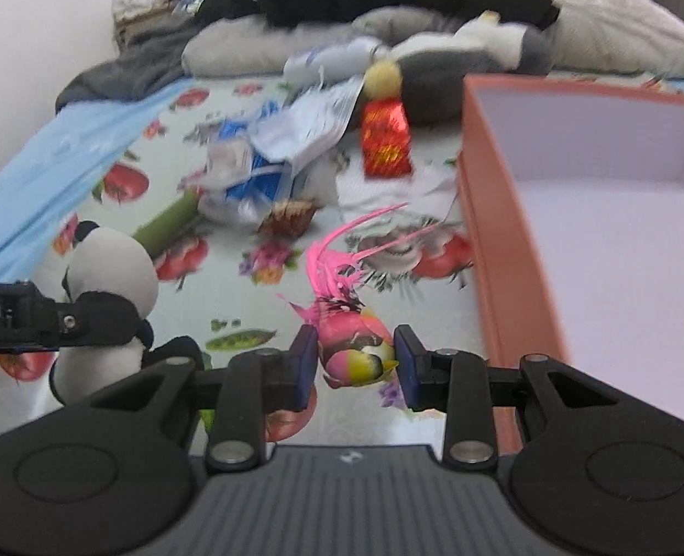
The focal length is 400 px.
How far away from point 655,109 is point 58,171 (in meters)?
0.86

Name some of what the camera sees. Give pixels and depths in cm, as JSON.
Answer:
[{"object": "pink bird", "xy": [352, 345], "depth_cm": 13.6}]

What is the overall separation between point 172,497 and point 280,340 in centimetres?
27.3

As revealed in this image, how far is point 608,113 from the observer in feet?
1.12

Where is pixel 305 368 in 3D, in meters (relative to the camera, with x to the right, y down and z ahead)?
(-0.010, 0.024, 0.106)

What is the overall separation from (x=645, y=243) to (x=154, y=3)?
2.02m

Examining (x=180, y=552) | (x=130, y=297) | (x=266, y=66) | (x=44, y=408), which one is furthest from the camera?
(x=266, y=66)

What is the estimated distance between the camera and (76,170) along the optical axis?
0.54 metres

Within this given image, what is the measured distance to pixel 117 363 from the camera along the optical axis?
17.2cm

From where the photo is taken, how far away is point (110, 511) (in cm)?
4.2

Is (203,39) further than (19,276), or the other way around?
(203,39)

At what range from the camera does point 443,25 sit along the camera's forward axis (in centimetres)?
59.1

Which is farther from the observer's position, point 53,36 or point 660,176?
point 53,36

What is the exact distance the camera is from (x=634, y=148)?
36.2cm

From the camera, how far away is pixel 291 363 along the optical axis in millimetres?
103

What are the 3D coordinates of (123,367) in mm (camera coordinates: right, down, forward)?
(-105, 45, 174)

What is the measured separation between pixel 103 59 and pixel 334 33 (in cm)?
144.2

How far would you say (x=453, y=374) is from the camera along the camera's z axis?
0.289ft
